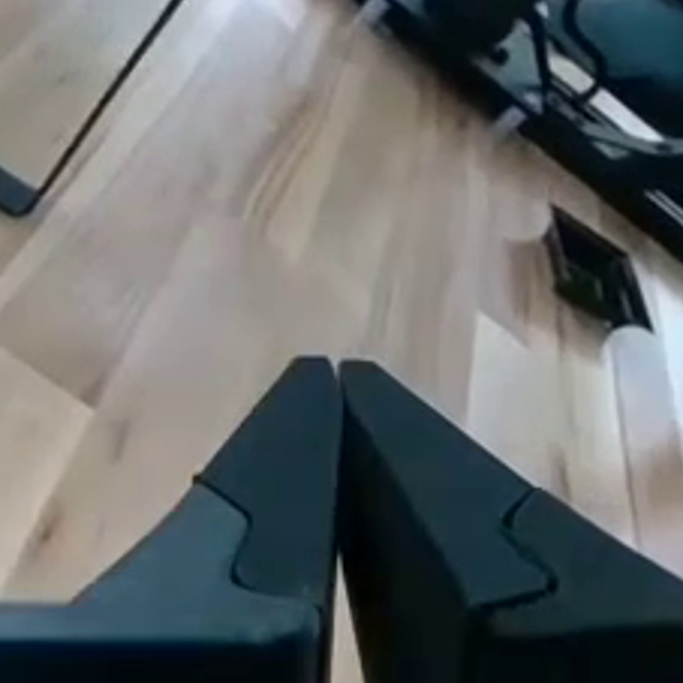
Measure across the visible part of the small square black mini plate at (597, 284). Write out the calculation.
Real span: about 6.4 cm
Edges: (546, 245), (645, 308)
Apparent span = sqrt((645 - 546)^2 + (308 - 245)^2) = 117 px
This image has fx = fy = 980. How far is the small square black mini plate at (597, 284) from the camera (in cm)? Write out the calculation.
Depth = focal length * real span / apparent span = 980 * 6.4 / 117 = 53.6 cm
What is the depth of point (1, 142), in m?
0.327
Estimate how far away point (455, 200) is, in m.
0.500
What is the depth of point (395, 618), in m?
0.078
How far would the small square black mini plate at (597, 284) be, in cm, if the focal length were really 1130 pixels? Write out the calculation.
Depth = focal length * real span / apparent span = 1130 * 6.4 / 117 = 61.8 cm
